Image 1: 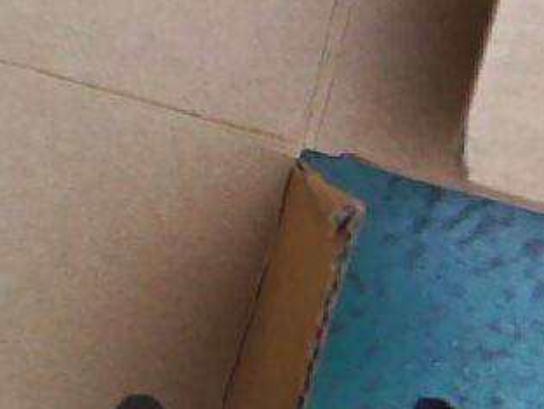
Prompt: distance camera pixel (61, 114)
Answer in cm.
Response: 19.1

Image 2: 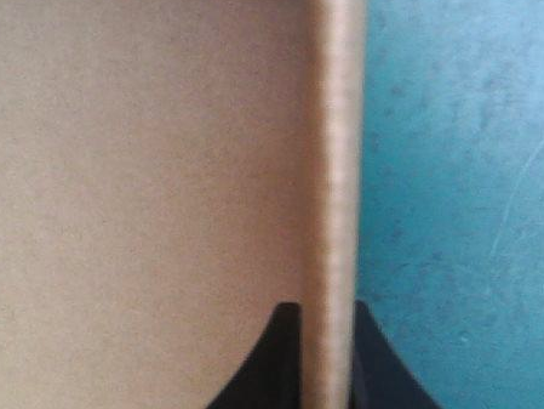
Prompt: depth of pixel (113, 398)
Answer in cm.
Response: 18.4

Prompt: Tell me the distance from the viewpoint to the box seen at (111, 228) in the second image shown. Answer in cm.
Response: 16.9

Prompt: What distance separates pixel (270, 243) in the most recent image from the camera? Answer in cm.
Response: 16.4

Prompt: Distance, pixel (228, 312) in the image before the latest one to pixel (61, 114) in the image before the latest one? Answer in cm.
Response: 5.7

